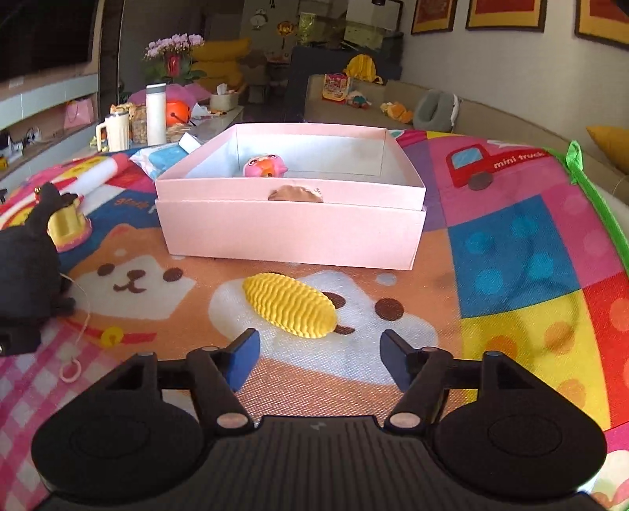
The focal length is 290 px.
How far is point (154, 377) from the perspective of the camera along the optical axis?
64mm

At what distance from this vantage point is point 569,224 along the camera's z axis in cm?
16.2

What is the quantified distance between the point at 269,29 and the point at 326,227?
6.054m

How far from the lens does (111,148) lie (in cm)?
71.3

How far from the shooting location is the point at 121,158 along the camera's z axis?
12.49 inches

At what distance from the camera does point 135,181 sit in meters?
0.322

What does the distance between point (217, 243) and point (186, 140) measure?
175mm

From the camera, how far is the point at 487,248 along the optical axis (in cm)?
21.2

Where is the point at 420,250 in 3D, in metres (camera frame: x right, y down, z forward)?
(0.088, -0.013, 0.246)

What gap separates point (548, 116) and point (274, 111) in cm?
310.8

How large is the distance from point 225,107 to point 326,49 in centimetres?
129.1

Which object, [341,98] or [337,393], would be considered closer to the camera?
[337,393]

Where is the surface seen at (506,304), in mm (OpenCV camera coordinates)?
(131, 28, 175)

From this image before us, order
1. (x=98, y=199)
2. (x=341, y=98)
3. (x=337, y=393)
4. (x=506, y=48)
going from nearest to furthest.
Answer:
(x=337, y=393) → (x=98, y=199) → (x=506, y=48) → (x=341, y=98)

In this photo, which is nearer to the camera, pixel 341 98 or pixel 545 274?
pixel 545 274

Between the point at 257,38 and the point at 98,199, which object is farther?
the point at 257,38

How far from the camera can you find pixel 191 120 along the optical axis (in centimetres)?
111.9

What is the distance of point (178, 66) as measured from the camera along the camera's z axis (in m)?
1.227

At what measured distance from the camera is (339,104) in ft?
5.684

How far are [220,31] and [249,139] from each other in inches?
238.62

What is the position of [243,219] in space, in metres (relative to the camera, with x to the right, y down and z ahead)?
(-0.052, -0.031, 0.196)

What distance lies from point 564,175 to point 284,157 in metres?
0.312

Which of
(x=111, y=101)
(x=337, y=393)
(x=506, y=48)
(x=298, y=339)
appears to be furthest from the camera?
(x=111, y=101)
